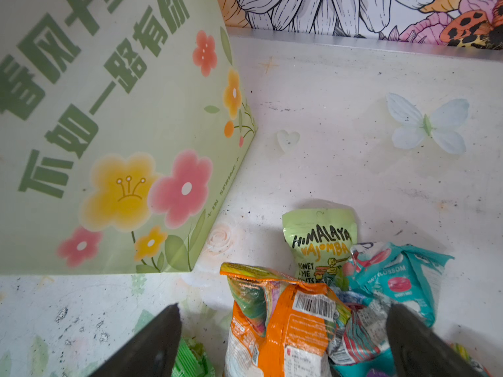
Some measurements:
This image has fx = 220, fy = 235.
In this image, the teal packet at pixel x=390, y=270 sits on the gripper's right.
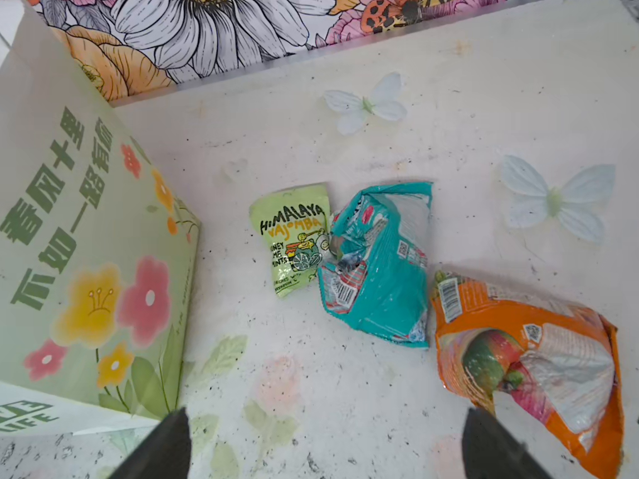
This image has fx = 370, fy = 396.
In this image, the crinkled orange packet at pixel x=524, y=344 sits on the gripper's right.
